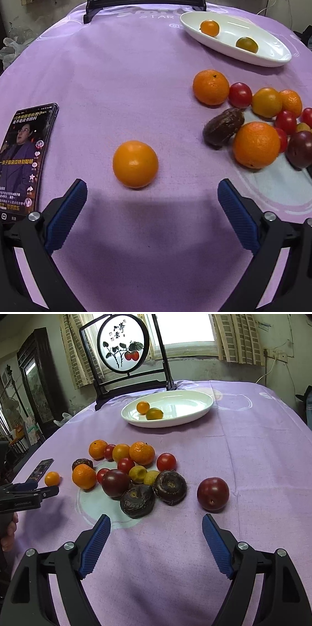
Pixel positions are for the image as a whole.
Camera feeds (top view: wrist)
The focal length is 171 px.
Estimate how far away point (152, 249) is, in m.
0.106
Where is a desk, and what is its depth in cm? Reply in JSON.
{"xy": [127, 77], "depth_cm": 21.5}
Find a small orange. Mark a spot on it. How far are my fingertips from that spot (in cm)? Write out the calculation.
Where the fingertips would meet: at (151, 179), depth ≈ 13.1 cm
Small orange: at (135, 164), depth ≈ 11.8 cm
Ahead = object depth − fingertip depth = 11.8 − 13.1 = -1.3 cm
Right of the fingertips ≈ -1.1 cm
Down from the fingertips ≈ -1.4 cm
Straight-line distance = √(ahead² + right² + down²) = √((-1.3)² + (-1.1)² + (-1.4)²) = 2.2 cm
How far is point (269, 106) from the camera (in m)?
0.161
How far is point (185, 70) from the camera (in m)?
0.226
